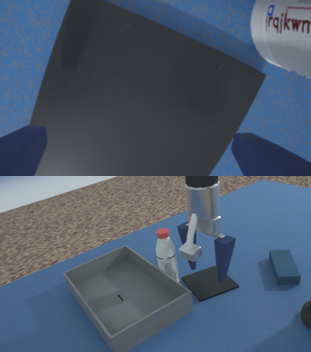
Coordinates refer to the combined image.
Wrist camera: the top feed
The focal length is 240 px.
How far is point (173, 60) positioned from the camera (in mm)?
112

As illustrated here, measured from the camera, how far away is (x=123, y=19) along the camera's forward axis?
4.07 inches

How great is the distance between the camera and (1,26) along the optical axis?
101mm

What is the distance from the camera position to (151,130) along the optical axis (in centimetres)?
12.3

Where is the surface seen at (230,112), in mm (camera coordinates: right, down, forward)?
(40, 14, 126)

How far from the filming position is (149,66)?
112mm

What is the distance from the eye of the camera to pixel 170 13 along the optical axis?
111mm

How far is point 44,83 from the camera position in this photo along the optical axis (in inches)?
4.23

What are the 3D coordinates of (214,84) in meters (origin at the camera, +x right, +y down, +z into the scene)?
(0.030, -0.002, 0.119)

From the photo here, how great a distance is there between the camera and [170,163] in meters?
0.131
